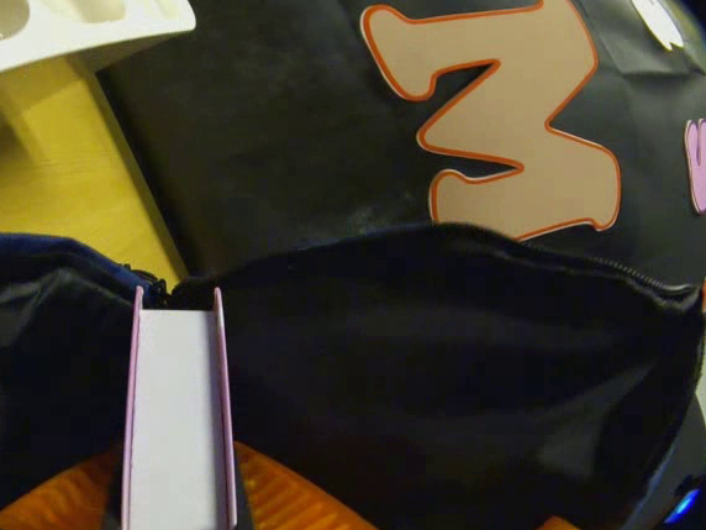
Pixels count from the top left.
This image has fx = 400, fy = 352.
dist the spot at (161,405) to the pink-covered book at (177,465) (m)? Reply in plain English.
My estimate is 0.023 meters.

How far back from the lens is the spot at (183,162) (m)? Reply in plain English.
I'd say 0.410 meters.

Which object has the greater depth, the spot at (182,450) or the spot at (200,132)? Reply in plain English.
Farther: the spot at (200,132)

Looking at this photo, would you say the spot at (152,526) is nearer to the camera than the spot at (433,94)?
yes

